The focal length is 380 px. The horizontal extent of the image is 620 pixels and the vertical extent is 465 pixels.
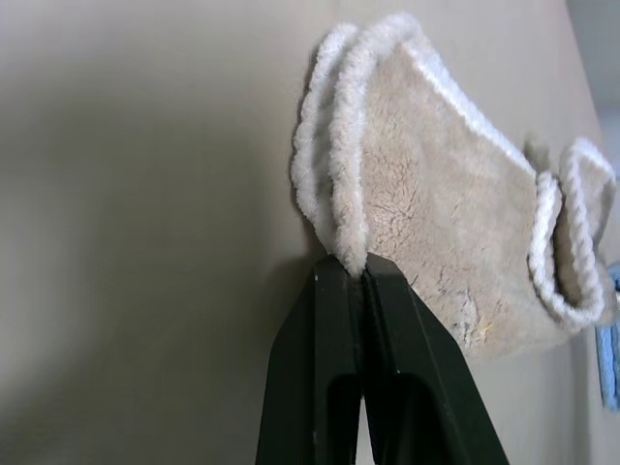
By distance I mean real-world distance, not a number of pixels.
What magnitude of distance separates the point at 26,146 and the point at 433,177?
0.104 m

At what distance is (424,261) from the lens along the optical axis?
4.30 inches

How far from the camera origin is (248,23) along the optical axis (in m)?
0.096

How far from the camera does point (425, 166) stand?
118mm

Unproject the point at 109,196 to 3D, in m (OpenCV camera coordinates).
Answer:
(-0.038, -0.007, 0.072)

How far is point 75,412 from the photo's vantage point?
66 mm

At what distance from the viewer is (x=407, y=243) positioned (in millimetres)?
105

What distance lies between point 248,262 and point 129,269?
0.083ft

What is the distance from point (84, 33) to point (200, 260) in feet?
0.159

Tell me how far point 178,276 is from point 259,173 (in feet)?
0.101

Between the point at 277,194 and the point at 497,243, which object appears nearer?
the point at 277,194

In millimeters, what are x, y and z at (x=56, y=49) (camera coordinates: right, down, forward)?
(-46, -33, 68)

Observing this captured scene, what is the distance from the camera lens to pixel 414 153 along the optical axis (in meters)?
0.113

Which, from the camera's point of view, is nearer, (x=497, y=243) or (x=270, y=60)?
(x=270, y=60)

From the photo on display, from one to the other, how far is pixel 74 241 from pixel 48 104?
25mm

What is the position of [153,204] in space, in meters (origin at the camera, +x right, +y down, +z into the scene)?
(-0.031, -0.006, 0.076)

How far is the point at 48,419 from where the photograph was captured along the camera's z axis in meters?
0.063

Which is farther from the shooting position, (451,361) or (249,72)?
(249,72)

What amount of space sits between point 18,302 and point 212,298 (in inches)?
1.31

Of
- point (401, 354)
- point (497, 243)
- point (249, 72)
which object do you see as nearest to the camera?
point (401, 354)

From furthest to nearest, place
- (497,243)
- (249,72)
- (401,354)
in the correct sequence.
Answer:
(497,243)
(249,72)
(401,354)

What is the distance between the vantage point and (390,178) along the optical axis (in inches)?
4.14

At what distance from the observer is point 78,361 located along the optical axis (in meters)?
0.066
